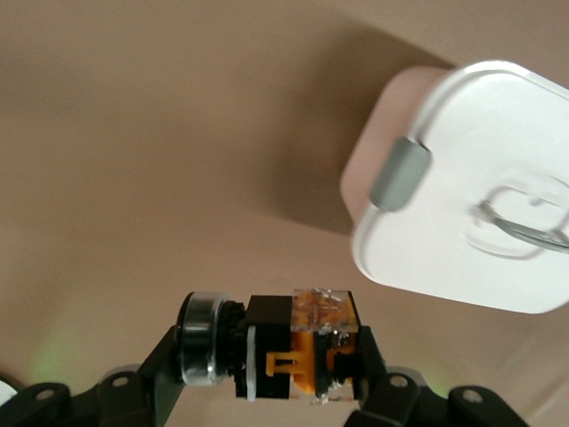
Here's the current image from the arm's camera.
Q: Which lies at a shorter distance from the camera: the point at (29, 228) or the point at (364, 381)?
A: the point at (364, 381)
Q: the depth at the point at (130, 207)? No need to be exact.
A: 46 centimeters
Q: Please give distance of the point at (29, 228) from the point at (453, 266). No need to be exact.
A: 50 centimeters
